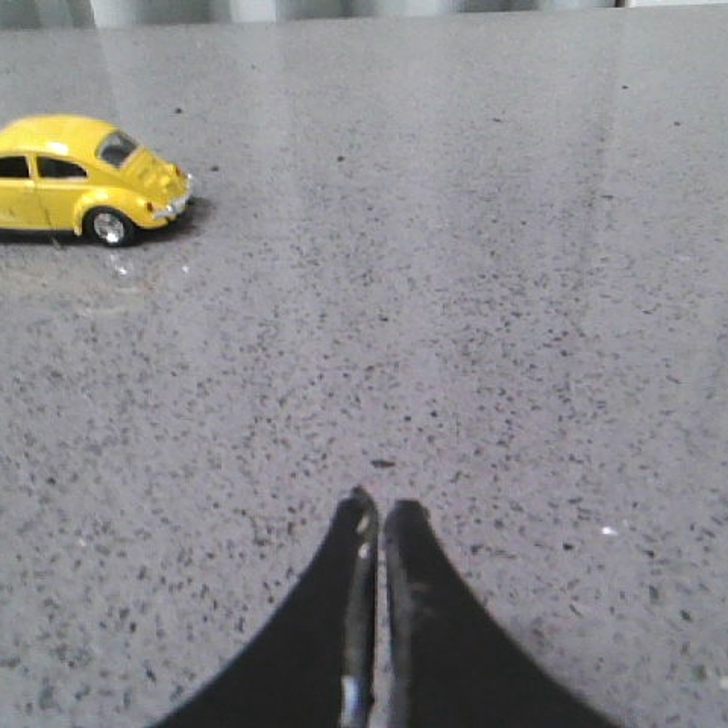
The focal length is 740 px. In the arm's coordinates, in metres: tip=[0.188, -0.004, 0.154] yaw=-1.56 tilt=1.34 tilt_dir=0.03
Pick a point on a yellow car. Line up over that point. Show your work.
Yellow car: at (52, 173)
Where the gripper would land: (401, 701)
Offset right in the image ≈ -0.123 m
Offset up in the image ≈ 0.197 m
Image right, in the arm's axes = (cos(yaw), sin(yaw)) = (cos(-1.56), sin(-1.56)) = (0.011, -1.000)
Image up, in the arm's axes = (-sin(yaw), cos(yaw)) = (1.000, 0.011)
Move = offset right * image right + offset up * image up = -0.123 * (0.011, -1.000) + 0.197 * (1.000, 0.011) = (0.196, 0.125) m
New position = tip + move = (0.188, -0.004) + (0.196, 0.125) = (0.384, 0.121) m
Length of the move = sqrt(0.196^2 + 0.125^2) = 0.232 m
Already lined up (within 0.02 m)? 0.232 >= 0.02, so no
